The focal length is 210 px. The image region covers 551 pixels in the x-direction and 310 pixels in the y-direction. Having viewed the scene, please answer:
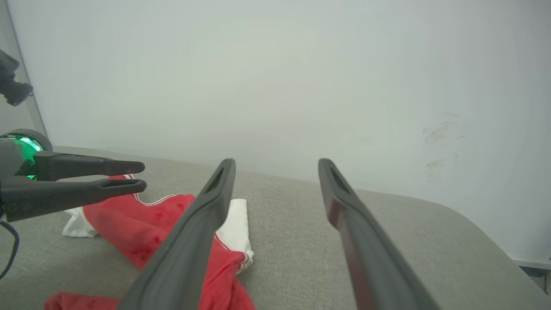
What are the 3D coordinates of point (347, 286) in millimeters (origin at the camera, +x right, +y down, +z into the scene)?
(84, 154, 240)

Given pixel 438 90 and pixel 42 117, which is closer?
pixel 438 90

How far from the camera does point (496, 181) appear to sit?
1.920 ft

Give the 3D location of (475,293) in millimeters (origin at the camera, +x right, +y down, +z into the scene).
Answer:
(253, 176, 247)

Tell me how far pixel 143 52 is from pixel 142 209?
1.797 ft

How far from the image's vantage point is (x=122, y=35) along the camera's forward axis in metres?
0.610

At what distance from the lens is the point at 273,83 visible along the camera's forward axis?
23.27 inches

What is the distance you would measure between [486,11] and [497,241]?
69.7 centimetres

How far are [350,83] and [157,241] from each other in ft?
1.802

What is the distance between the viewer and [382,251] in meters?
0.062

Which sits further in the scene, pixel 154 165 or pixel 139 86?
pixel 139 86

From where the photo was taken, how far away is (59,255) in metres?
0.237

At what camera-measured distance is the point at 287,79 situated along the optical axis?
581 millimetres

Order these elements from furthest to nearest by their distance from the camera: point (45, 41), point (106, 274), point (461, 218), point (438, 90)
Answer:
point (45, 41), point (438, 90), point (461, 218), point (106, 274)

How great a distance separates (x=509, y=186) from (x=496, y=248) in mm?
410

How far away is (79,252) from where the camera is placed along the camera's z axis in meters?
0.244

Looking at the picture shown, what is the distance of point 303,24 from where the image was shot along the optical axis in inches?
20.87

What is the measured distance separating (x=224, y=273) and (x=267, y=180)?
27.2cm

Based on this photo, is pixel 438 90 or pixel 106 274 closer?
pixel 106 274

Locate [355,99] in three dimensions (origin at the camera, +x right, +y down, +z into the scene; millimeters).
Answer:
(222, -149, 571)

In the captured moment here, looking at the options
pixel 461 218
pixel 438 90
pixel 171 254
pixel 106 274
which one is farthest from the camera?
pixel 438 90

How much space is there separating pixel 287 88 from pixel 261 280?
483 millimetres

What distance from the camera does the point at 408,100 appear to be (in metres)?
0.551
